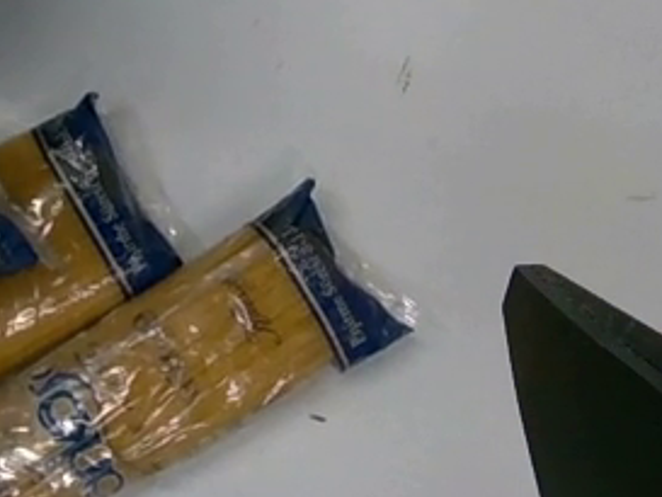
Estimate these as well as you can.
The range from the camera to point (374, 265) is 16.6 inches.
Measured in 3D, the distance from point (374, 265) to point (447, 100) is 3.3 inches.
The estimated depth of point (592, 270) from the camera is 17.3 inches.
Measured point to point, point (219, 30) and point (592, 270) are 7.9 inches apart.
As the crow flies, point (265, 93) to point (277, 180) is 1.6 inches.
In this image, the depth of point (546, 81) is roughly 17.7 inches.
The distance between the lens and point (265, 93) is 16.7 inches.
